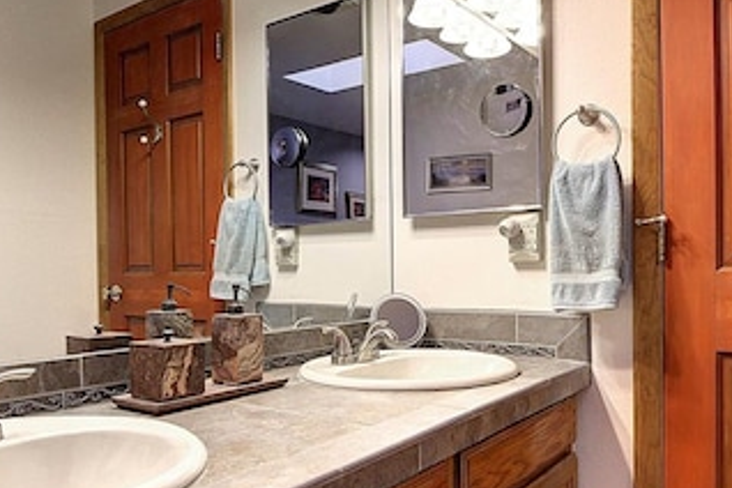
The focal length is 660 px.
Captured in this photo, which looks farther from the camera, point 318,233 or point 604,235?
point 318,233

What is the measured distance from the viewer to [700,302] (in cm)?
152

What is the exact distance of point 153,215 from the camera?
1361 mm

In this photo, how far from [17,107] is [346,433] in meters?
0.79

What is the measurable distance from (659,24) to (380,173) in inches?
32.1

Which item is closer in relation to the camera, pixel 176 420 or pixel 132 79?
pixel 176 420

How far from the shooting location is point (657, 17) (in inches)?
63.4

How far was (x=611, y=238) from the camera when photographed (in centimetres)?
154

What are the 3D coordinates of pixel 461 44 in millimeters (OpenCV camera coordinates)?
(263, -545, 1928)

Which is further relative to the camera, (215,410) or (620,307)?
(620,307)

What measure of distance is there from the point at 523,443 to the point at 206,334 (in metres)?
0.71

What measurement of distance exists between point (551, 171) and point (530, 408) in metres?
0.67

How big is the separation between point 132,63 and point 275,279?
0.63m

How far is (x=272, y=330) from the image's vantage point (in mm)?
1661

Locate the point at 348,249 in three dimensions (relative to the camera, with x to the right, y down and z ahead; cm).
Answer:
(-5, 2, 192)

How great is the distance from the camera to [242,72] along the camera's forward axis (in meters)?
1.65

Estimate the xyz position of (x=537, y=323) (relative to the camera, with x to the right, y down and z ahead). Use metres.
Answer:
(0.44, 0.21, 1.72)

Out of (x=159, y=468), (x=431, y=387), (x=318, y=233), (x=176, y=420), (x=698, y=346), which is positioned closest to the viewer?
(x=159, y=468)

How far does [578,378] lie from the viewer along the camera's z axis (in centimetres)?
156

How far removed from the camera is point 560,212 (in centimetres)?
160

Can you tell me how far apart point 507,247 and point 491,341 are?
0.26 m

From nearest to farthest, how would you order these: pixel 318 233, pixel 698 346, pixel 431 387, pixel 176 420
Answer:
1. pixel 176 420
2. pixel 431 387
3. pixel 698 346
4. pixel 318 233

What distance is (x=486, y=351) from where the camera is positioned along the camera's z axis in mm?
1801
